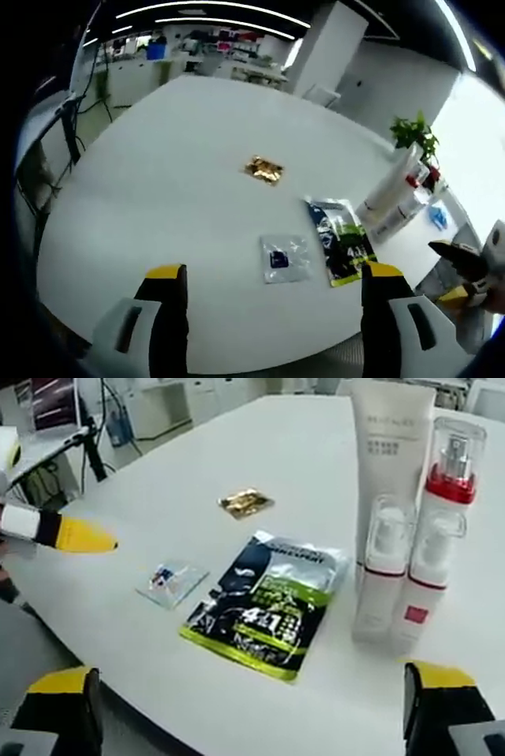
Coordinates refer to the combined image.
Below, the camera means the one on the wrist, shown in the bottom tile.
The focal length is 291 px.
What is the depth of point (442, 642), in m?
0.196
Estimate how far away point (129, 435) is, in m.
3.464
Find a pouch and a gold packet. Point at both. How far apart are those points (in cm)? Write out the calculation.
Pouch: at (267, 604), depth: about 26.1 cm
Gold packet: at (245, 500), depth: about 42.4 cm
Offset across the image: about 11.9 cm
Depth offset = 42.4 - 26.1 = 16.3 cm
Total distance = sqrt(offset across the image^2 + depth offset^2) = sqrt(11.9^2 + 16.3^2) = 20.2 cm
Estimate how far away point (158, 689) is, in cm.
20.7
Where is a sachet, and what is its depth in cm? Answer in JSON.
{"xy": [173, 582], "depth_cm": 30.7}
